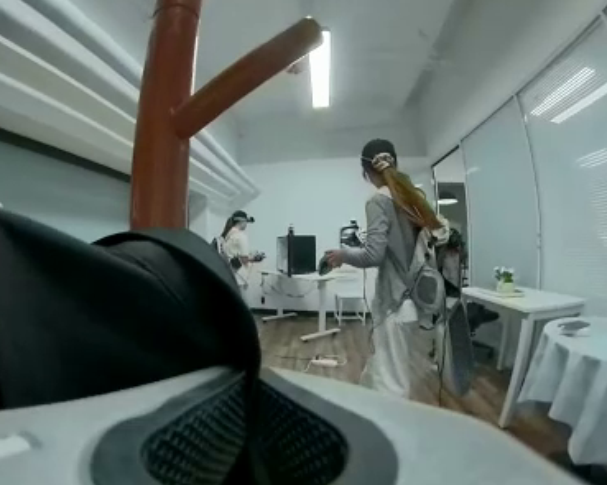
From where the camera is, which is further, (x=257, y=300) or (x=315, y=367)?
(x=257, y=300)

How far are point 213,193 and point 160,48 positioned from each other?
11.408 ft

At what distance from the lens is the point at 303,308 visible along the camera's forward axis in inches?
147.06

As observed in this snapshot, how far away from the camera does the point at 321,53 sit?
6.639ft

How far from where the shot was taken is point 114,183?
1828 mm

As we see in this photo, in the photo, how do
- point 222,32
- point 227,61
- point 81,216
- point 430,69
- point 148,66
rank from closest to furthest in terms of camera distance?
1. point 148,66
2. point 81,216
3. point 222,32
4. point 227,61
5. point 430,69

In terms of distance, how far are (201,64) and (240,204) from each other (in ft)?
7.405

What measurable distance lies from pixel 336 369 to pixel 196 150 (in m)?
2.482

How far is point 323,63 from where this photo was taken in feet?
7.092

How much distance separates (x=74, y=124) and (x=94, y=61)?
487 millimetres

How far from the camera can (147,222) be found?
0.112 m

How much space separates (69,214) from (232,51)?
2.478m

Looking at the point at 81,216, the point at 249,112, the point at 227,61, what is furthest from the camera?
the point at 249,112

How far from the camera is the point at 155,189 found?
11.3cm

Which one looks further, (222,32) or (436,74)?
(436,74)

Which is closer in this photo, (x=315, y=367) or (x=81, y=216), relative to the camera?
(x=81, y=216)

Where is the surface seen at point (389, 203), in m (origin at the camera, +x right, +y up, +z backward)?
(0.420, 0.191, -1.217)

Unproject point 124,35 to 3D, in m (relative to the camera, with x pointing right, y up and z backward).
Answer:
(-1.357, 1.751, -1.332)

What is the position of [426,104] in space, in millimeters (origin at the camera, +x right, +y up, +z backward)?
(2030, 2155, -3621)

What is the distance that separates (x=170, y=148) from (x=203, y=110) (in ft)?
0.090

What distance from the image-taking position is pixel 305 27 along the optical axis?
10.9 centimetres

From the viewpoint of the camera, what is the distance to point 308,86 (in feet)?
10.644

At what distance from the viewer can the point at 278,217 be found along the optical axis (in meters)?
4.060
